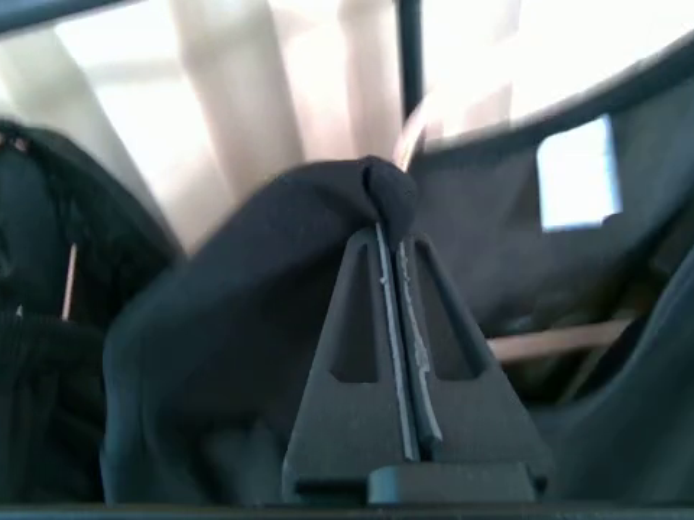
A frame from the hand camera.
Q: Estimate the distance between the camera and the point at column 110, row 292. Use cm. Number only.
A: 42.6
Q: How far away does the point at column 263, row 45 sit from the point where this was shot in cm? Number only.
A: 55.8
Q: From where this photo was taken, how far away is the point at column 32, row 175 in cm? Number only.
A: 40.0
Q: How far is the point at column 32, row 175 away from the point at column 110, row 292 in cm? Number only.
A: 11.8
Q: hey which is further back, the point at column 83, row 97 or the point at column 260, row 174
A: point at column 260, row 174
